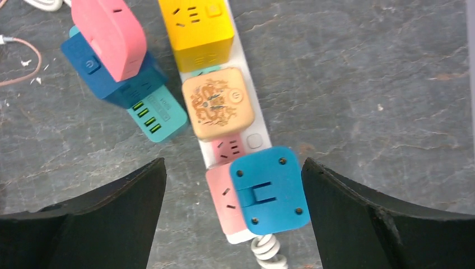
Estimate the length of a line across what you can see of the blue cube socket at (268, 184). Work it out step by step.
True size ≈ 6.4 cm
Edges: (259, 151), (282, 231)
Apparent size = sqrt((282 - 259)^2 + (231 - 151)^2) = 83 px
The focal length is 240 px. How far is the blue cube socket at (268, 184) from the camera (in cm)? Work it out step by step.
Depth = focal length * true size / apparent size = 240 * 6.4 / 83 = 18.5 cm
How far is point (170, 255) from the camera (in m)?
0.282
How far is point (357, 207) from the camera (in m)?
0.081
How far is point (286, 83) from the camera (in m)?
0.319
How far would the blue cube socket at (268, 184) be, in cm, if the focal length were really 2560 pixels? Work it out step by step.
Depth = focal length * true size / apparent size = 2560 * 6.4 / 83 = 197.4 cm
